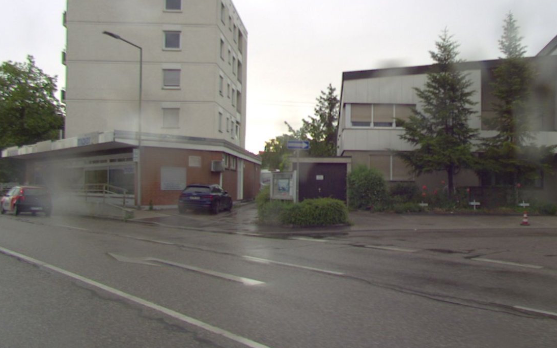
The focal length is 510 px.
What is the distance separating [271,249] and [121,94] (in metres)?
29.6

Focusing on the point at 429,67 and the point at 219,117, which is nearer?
the point at 429,67

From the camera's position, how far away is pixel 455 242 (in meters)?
12.7

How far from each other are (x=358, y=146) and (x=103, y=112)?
20539 mm

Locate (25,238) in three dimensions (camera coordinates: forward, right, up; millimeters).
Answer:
(14587, -6643, -1668)

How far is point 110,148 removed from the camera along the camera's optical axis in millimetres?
29997

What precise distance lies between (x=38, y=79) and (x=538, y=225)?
52.5 m

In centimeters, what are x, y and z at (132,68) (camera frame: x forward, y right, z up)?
(3846, -1039, 742)

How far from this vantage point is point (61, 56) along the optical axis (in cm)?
3932

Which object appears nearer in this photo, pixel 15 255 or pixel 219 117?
pixel 15 255

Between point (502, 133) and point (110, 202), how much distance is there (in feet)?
73.1

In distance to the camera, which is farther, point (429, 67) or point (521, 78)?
point (429, 67)

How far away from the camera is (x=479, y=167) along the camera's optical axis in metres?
22.3

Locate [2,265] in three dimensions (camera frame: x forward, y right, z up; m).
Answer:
(9.43, -4.65, -1.52)

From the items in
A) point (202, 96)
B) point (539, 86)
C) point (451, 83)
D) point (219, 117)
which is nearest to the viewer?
point (451, 83)

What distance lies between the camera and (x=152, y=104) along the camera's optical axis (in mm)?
38285

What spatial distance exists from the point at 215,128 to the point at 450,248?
92.7ft

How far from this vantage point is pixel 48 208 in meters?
26.6

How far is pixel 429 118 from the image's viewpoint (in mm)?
24224

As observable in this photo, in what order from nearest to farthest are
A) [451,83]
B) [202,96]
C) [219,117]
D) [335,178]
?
[451,83]
[335,178]
[202,96]
[219,117]

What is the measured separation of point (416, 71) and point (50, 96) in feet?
140

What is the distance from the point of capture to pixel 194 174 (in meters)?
29.7

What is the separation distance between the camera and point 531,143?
85.9 ft
